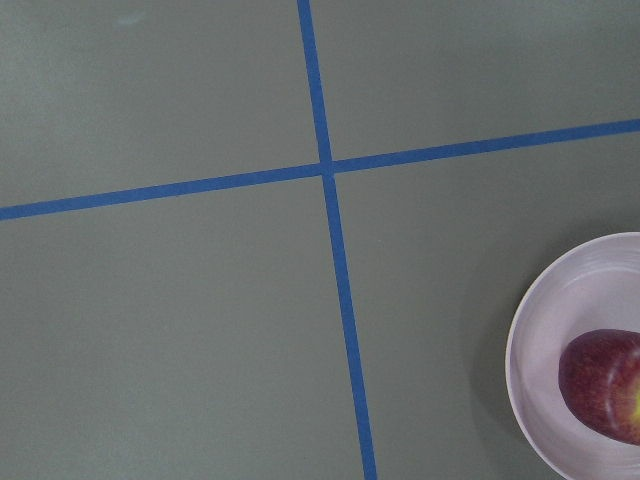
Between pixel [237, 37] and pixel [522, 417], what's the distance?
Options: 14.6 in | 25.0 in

14.6 in

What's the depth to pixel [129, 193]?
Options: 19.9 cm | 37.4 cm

37.4 cm

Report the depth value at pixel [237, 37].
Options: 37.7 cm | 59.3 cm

37.7 cm

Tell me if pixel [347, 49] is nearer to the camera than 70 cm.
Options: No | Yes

Yes

